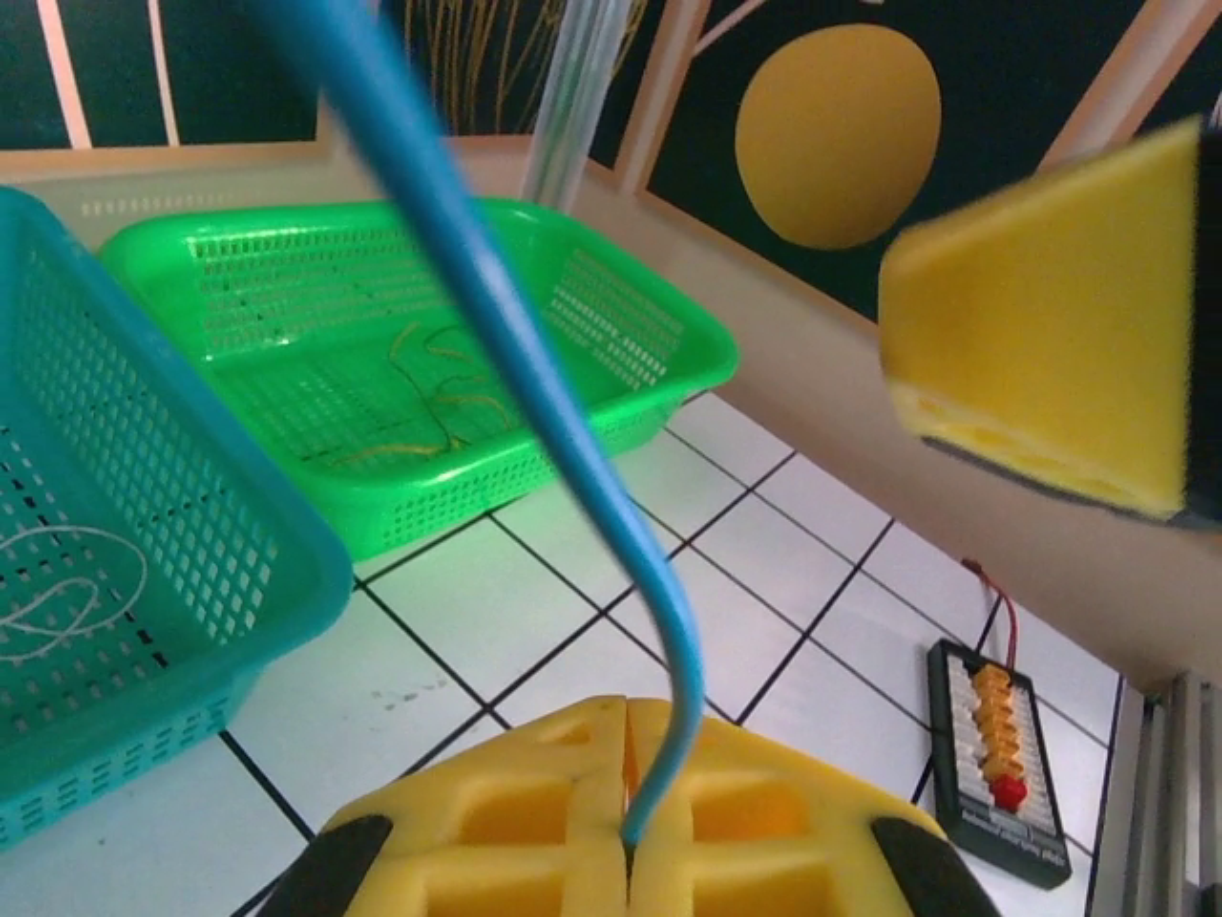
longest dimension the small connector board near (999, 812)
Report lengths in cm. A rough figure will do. 14
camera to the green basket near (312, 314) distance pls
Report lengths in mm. 544
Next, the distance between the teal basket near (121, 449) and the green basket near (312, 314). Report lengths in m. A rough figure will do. 0.20
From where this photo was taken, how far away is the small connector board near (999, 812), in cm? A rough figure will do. 41
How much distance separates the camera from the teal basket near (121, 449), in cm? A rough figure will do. 37
